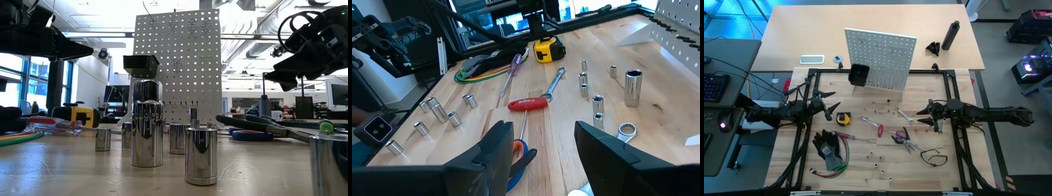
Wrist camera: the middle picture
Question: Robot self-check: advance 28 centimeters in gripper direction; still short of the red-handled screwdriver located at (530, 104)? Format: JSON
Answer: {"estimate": false}

